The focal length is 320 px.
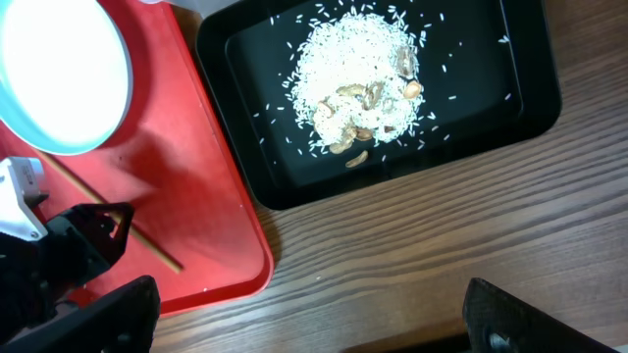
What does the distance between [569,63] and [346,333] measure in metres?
0.353

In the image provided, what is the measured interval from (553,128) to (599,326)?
214 millimetres

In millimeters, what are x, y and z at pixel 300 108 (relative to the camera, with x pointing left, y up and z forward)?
(10, 67, 316)

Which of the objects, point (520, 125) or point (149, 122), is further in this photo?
point (149, 122)

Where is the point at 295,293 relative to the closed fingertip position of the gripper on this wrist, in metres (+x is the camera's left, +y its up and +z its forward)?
(0.018, -0.104, 0.280)

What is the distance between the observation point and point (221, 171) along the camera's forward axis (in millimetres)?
348

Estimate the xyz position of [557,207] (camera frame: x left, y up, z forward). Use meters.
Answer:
(-0.237, -0.030, 0.302)

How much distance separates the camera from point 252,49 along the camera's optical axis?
310 millimetres

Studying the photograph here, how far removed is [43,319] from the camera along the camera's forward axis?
248 mm

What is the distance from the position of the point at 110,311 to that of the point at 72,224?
0.850 ft

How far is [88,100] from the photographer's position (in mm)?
350

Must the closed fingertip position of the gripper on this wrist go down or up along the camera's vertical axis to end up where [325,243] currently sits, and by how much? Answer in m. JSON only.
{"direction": "down", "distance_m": 0.040}

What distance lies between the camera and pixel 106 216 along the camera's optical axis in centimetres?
34.3

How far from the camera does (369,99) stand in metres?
0.299

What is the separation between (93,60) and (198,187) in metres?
0.174

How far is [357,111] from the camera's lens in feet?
0.998

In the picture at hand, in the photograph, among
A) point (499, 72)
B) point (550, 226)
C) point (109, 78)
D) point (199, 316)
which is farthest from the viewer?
point (199, 316)

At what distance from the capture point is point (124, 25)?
326 mm

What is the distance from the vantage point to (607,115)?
276 millimetres

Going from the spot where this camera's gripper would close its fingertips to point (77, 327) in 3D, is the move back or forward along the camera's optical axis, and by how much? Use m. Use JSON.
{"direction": "back", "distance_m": 0.032}

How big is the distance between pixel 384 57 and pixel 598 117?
195 mm

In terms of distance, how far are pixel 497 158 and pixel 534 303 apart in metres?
0.163

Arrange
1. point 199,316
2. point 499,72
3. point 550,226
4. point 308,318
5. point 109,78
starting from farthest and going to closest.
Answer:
point 199,316
point 308,318
point 109,78
point 550,226
point 499,72

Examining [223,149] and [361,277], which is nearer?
[223,149]

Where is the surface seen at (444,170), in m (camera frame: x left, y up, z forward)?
(-0.130, 0.005, 0.311)

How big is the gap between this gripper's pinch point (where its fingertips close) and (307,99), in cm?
24.3

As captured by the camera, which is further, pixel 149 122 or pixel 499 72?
pixel 149 122
